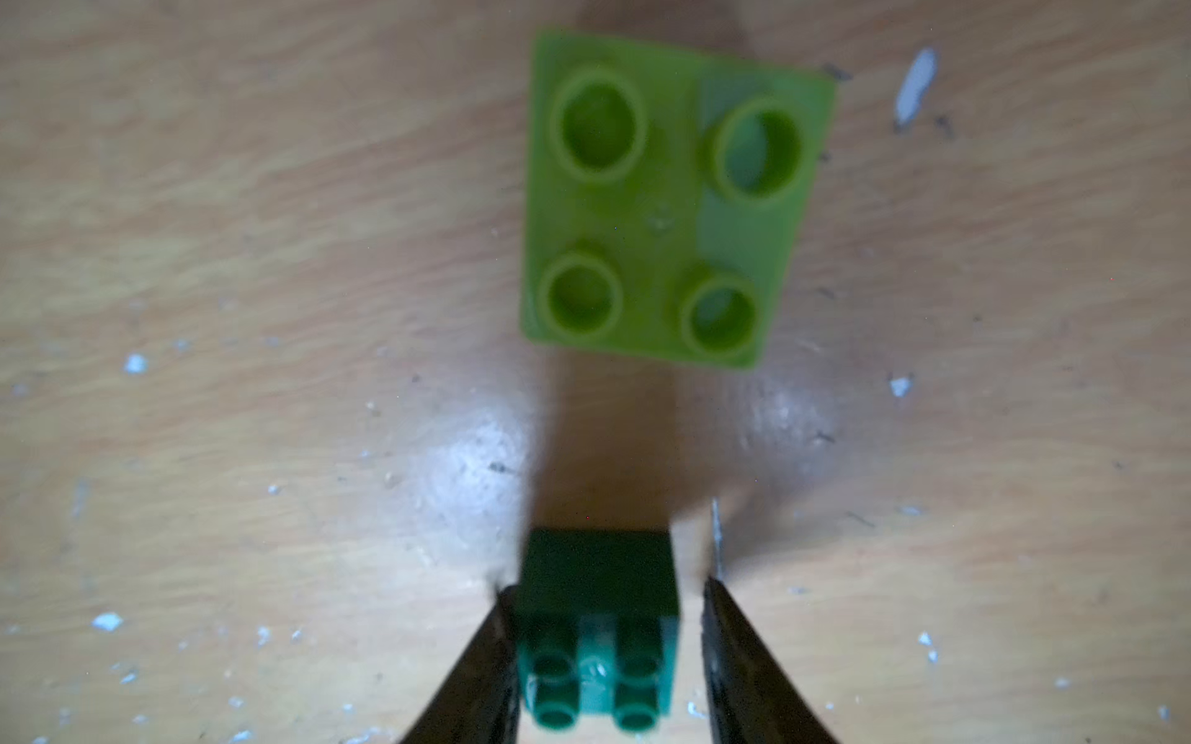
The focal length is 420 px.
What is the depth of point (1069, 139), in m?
0.06
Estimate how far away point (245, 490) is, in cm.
9.1
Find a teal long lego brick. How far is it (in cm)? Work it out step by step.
Position in the image: (597, 587)
Opposite edges: (517, 629), (677, 633)
Apparent size = √((677 − 517)² + (633 − 629)²) = 160 px
Physical size ≈ 3.1 cm
Depth = focal length × physical size ÷ apparent size = 420 × 3.1 ÷ 160 = 8.1 cm
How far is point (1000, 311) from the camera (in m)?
0.07
